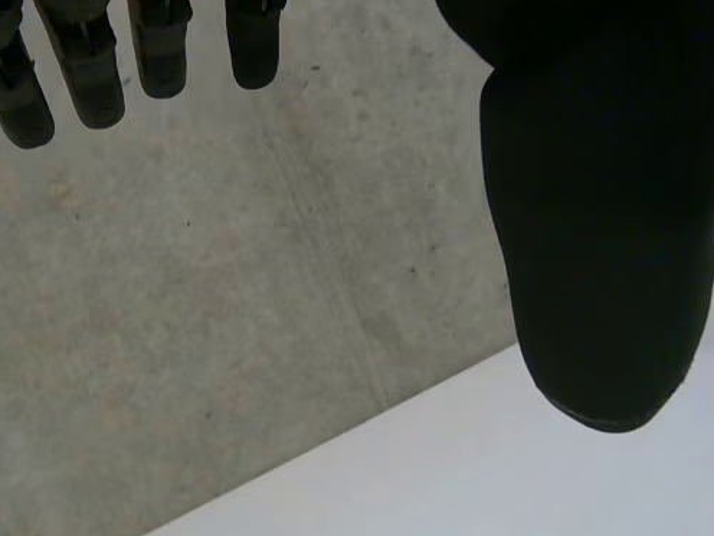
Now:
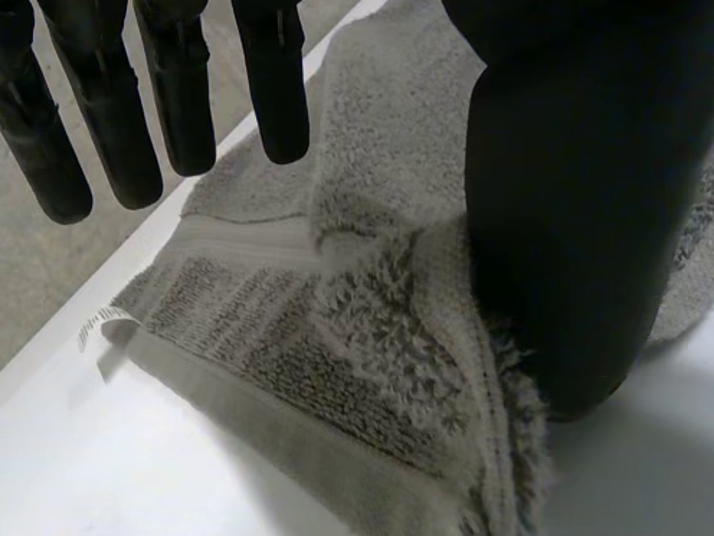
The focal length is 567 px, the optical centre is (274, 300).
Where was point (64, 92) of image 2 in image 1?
[224, 359]
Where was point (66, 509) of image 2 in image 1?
out of view
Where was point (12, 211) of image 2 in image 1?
[141, 439]
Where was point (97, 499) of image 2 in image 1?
out of view
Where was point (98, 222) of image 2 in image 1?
[207, 470]
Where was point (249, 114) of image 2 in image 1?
[373, 419]
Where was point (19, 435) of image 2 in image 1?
out of view
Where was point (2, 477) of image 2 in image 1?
out of view
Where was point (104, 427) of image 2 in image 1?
out of view
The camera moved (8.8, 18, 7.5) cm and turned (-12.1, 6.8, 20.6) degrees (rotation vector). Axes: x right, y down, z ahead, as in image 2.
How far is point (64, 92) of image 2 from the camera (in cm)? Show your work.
In image 1: (224, 359)
Lens distortion: small
Without the rotation = (224, 359) rotated by (12.1, -6.8, -20.6) degrees = (160, 267)
Disparity in y = 267 − 92 = 175 px
Pixels from centre = 267 − 300 = -33 px
Depth = (focal length × move down − pixels from centre × move ahead) / disparity = (567 × 18 − (-33) × 7.5) / 175 = (10206 − (-247.5)) / 175 = 10453.5 / 175 = 59.7 cm
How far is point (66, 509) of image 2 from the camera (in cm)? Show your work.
In image 1: out of view, so can't triangulate
Depth by eye ≈ 25.9 cm
